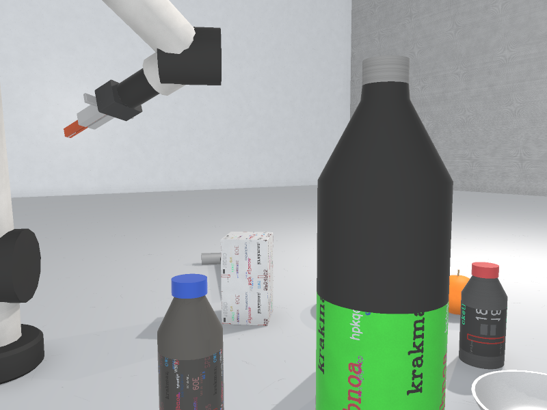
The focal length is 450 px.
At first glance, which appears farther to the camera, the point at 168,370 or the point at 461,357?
the point at 461,357

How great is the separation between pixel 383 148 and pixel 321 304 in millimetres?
110

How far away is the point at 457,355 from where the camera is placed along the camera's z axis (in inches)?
22.52

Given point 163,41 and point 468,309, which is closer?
point 468,309

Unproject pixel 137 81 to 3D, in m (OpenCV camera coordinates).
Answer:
(-0.218, -0.198, 0.727)

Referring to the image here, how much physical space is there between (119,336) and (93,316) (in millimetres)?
106

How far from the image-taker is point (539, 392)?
449 millimetres

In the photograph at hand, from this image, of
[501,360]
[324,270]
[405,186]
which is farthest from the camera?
[501,360]

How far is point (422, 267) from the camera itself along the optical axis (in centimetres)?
27.0

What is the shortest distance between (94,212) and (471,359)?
1901mm

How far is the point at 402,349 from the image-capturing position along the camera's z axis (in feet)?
0.893

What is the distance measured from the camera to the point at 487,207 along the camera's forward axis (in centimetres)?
230.9

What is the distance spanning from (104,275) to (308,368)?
597 millimetres

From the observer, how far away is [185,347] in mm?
361

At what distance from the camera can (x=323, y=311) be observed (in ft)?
0.979

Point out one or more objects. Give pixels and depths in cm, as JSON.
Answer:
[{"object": "bottle", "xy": [483, 318], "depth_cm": 53.1}, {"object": "box", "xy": [247, 278], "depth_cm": 67.0}]

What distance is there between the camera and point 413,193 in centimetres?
26.3

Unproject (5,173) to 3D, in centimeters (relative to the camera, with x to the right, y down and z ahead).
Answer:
(-30.3, -3.6, 51.4)
